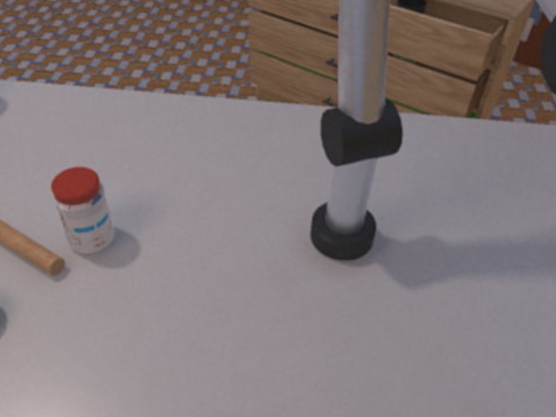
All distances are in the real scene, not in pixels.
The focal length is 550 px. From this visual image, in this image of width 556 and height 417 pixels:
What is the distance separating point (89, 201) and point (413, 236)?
1.390ft

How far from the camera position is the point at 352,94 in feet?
1.890

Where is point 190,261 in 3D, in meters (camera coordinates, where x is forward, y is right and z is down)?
(0.709, -0.113, 0.069)

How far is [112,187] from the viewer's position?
801 millimetres

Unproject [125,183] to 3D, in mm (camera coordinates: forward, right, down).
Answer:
(807, -227, -37)

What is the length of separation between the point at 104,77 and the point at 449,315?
241.1 centimetres

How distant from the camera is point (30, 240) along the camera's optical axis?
2.274 feet

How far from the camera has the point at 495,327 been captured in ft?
2.166

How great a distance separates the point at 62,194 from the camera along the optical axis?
2.096ft

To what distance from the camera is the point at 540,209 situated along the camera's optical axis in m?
0.802

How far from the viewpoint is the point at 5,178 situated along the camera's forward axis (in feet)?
2.645

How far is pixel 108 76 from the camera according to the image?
2.696 m

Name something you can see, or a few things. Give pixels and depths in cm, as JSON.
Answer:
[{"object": "jar", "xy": [83, 210], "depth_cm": 65.1}]

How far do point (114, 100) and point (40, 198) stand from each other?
257 millimetres
